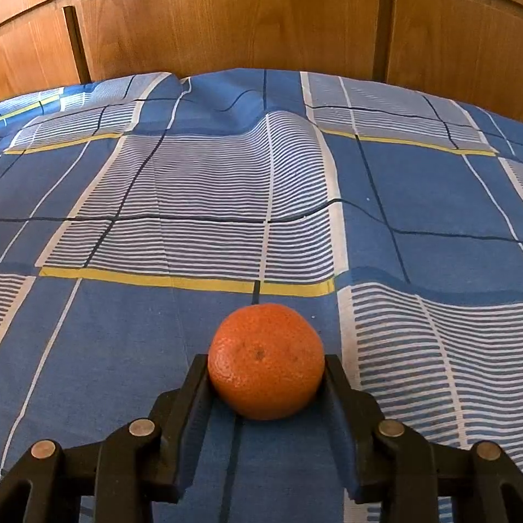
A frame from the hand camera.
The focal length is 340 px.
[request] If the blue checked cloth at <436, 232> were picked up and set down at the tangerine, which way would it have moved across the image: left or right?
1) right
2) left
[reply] 2
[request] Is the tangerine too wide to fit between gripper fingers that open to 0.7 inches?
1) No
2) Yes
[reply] 2
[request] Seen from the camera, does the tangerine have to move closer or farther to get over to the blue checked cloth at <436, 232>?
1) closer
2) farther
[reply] 2
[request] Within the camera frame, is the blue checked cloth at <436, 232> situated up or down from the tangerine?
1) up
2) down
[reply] 1
